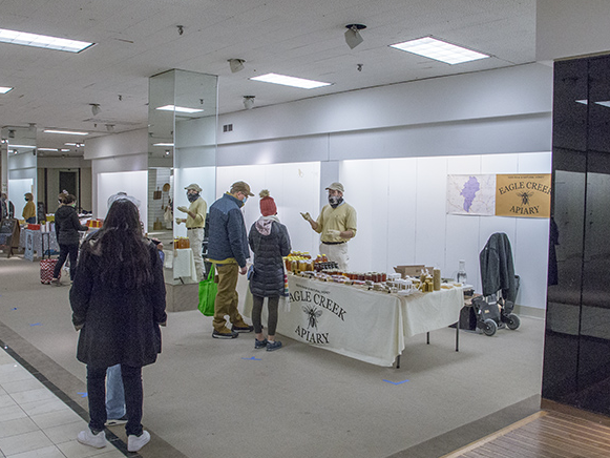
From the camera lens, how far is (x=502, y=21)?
549 cm

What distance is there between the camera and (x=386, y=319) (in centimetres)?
526

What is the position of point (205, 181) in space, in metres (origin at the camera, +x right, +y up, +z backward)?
(-1.42, 0.68, -8.03)

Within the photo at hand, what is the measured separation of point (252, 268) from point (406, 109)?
12.9ft

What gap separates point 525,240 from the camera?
7778mm

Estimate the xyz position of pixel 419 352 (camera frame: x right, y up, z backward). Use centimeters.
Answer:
(124, -133, -610)

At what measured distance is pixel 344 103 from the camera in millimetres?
9576

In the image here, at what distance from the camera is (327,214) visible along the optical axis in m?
7.75

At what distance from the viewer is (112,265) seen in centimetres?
339

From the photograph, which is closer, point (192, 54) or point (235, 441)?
point (235, 441)

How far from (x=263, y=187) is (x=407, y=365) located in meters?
7.37

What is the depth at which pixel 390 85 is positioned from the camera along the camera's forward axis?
28.9 ft

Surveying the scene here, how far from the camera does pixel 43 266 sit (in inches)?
393

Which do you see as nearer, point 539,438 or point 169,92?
point 539,438

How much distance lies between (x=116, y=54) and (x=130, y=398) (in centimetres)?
487

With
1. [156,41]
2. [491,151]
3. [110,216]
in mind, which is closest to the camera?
[110,216]

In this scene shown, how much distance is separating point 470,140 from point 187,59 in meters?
4.04

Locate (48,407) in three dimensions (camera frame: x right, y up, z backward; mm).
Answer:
(-1972, -1370, -4338)

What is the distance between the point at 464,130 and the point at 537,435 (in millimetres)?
5116

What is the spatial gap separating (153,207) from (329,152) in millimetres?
3465

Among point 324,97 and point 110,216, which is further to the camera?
point 324,97

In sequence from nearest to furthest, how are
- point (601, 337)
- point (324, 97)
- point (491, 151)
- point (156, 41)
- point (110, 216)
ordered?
1. point (110, 216)
2. point (601, 337)
3. point (156, 41)
4. point (491, 151)
5. point (324, 97)

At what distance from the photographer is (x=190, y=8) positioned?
17.2 feet
